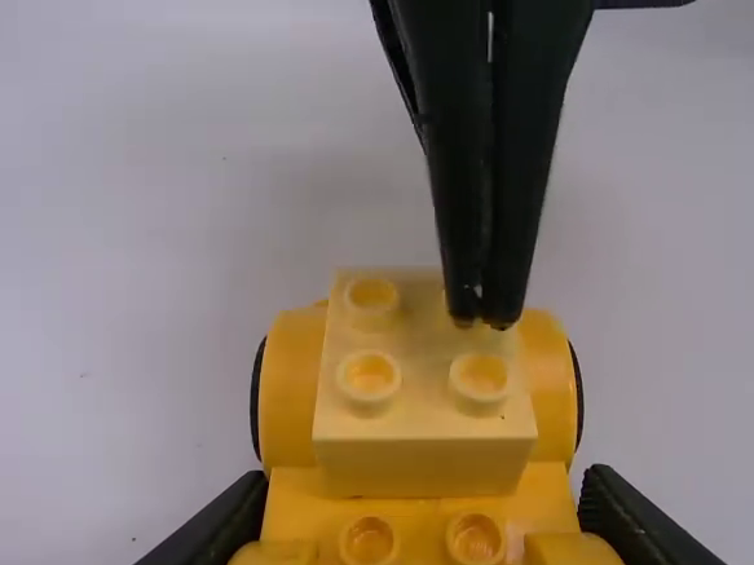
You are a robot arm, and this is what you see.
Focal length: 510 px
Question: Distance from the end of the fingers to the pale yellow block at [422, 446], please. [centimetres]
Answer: 3.1 cm

